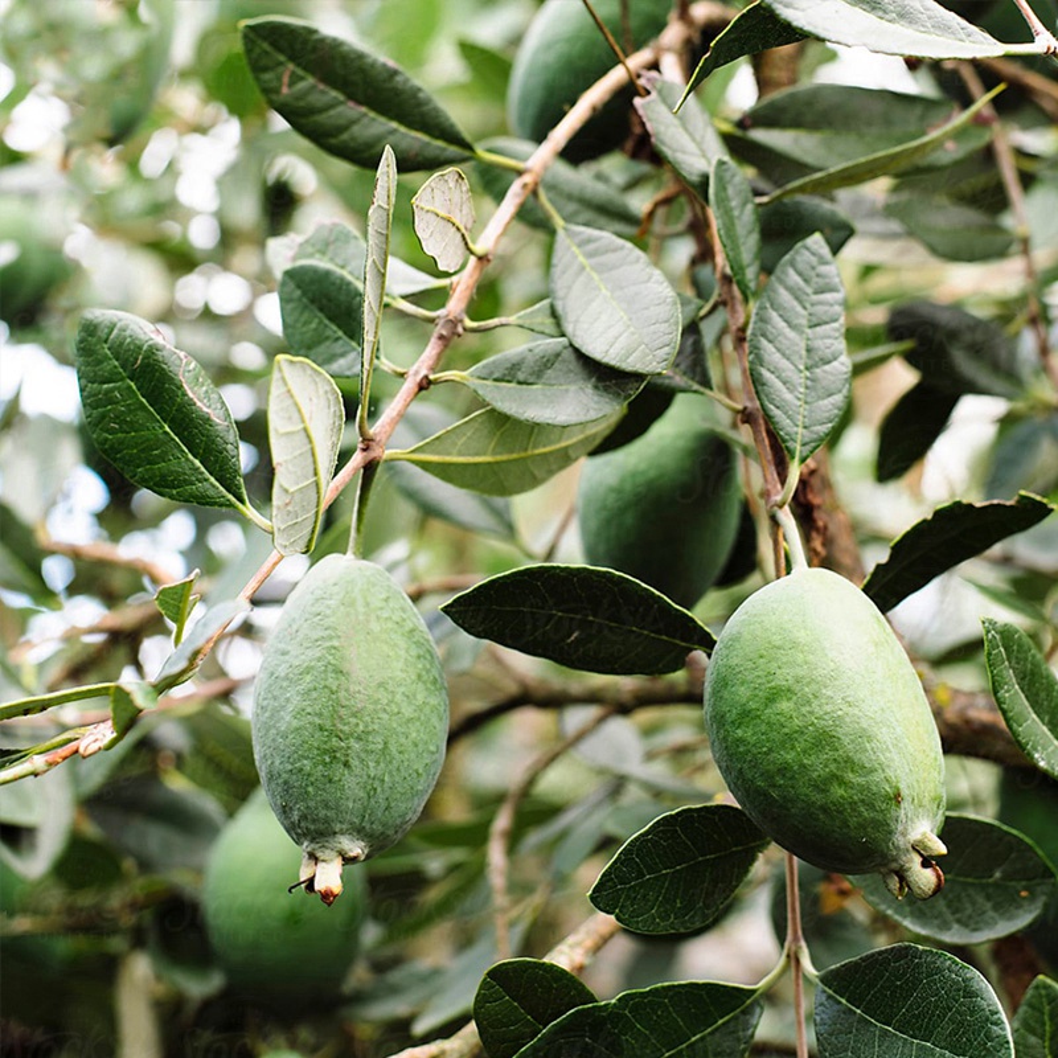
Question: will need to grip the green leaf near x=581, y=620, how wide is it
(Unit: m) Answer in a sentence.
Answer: The width across the green leaf near x=581, y=620 works out to 0.020 m.

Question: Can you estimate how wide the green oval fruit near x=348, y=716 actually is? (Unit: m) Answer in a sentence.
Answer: A grasp on the green oval fruit near x=348, y=716 requires a jaw opening of about 0.034 m.

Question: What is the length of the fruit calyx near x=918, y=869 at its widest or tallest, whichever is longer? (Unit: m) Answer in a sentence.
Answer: The estimate for the length of the fruit calyx near x=918, y=869 is 0.013 m.

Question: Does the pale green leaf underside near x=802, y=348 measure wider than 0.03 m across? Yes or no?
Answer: no

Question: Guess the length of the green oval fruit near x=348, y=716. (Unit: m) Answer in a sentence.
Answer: The real-world length of the green oval fruit near x=348, y=716 comes to approximately 0.061 m.

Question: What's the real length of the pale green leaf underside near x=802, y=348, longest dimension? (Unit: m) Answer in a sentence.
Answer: In real life, the pale green leaf underside near x=802, y=348 is about 0.045 m long.

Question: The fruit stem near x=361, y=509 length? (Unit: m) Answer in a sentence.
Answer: The overall length of the fruit stem near x=361, y=509 works out to 0.018 m.

